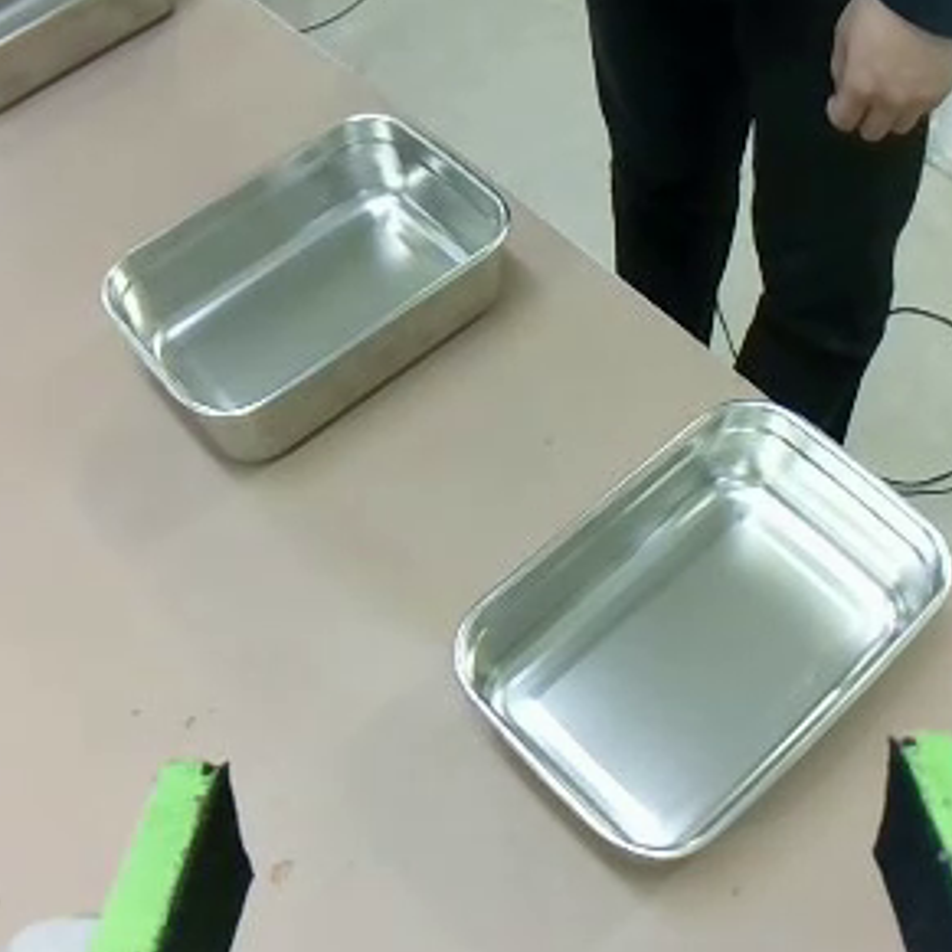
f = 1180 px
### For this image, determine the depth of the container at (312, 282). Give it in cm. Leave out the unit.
61.5

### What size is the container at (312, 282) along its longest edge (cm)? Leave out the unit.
19.0

